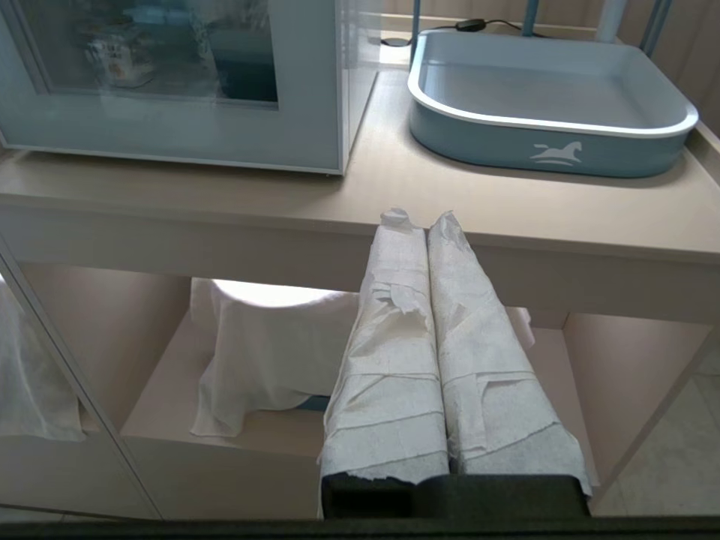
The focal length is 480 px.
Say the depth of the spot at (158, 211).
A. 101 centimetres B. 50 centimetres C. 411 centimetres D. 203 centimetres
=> B.
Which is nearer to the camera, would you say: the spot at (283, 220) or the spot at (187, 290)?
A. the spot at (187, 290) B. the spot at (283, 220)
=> B.
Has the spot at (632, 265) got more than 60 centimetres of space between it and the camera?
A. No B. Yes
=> A.
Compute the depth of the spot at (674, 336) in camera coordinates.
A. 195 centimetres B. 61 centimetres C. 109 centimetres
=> B.
